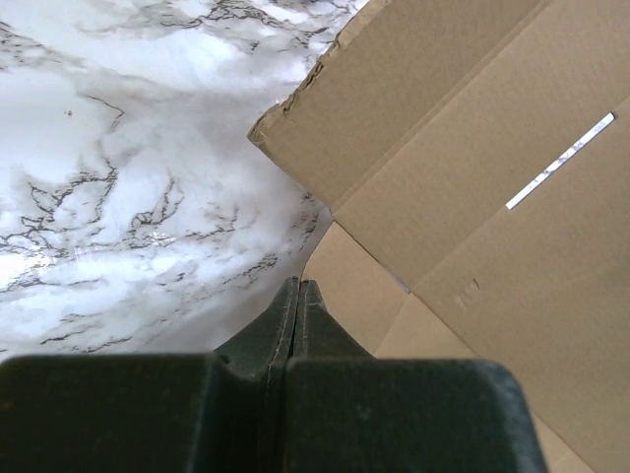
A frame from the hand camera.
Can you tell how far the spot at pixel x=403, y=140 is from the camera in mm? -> 150 mm.
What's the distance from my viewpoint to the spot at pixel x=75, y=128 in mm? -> 154 mm.
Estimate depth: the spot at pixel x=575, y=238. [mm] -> 184 mm.
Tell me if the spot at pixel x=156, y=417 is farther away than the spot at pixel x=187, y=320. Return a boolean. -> False
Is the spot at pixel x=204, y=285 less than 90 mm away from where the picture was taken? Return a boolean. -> False
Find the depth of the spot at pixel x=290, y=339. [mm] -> 89 mm.
